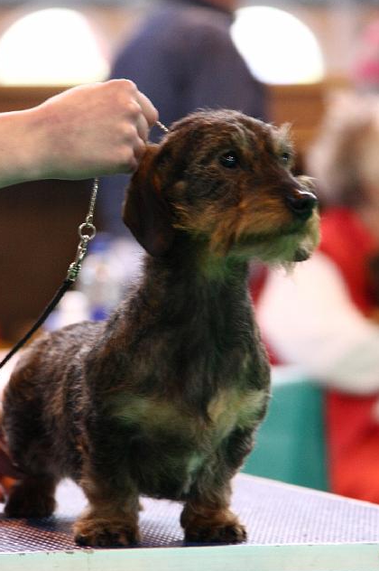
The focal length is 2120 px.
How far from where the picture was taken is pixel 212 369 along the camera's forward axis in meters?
2.50

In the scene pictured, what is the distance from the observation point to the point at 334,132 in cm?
644

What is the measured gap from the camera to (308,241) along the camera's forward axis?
2.48 meters

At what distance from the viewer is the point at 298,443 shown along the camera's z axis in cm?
544

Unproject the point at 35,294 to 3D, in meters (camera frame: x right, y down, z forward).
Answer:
(-1.25, 0.08, 17.20)

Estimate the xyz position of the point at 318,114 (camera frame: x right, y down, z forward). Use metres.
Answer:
(1.02, -1.36, 16.91)

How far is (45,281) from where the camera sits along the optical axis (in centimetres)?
1711

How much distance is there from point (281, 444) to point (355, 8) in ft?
43.0

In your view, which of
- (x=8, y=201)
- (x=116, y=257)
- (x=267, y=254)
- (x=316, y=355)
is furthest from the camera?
(x=8, y=201)

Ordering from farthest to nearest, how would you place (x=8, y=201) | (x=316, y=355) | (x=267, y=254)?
(x=8, y=201) → (x=316, y=355) → (x=267, y=254)

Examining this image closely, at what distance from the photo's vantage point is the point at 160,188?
258 centimetres

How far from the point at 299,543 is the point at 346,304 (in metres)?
3.24

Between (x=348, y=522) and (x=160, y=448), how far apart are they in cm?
48

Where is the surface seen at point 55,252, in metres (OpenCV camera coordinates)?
(-1.07, -0.26, 16.98)

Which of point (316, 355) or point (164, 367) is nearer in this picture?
point (164, 367)

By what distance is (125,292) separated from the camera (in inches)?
108

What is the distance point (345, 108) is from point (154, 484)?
162 inches

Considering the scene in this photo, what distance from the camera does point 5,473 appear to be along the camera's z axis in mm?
3108

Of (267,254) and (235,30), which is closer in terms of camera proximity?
(267,254)

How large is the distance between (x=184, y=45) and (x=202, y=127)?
399 centimetres

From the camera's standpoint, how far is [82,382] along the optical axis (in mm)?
2626

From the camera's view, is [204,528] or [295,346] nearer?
[204,528]

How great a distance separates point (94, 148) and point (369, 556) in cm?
59
